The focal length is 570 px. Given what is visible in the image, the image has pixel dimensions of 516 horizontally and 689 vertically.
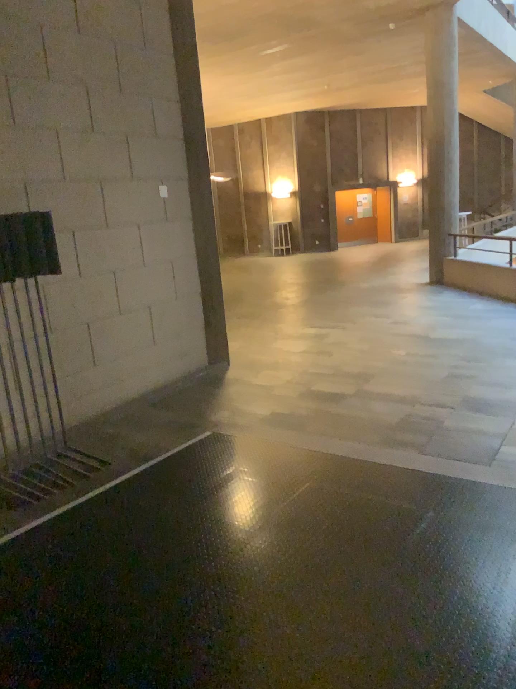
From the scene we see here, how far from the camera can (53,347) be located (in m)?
4.75

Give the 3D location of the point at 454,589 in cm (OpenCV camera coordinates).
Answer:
(83, 106, 240)

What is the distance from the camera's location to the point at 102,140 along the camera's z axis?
4996mm

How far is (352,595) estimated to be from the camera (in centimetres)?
240

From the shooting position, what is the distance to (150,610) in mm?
2367

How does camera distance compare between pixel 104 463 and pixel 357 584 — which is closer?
pixel 357 584

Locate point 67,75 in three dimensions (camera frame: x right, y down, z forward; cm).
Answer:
(-155, -213, 465)

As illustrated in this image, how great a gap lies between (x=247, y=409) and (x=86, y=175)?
2.45 m

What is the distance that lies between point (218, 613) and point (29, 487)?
1.99m

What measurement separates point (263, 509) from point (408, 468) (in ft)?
3.43

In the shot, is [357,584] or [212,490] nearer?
[357,584]

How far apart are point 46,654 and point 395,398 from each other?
11.5 ft

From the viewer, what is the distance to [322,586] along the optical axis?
247 cm

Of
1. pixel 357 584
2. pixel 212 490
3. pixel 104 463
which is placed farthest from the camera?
pixel 104 463

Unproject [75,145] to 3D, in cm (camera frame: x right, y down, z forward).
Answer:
(-152, -160, 477)

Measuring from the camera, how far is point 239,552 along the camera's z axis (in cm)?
277

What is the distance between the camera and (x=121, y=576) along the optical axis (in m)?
2.63

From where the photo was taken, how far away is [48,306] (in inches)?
184

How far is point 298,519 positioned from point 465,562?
86 centimetres

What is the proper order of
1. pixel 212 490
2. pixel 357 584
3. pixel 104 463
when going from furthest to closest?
pixel 104 463 > pixel 212 490 > pixel 357 584

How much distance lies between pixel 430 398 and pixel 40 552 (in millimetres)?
3320

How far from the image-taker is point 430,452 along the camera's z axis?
12.7ft
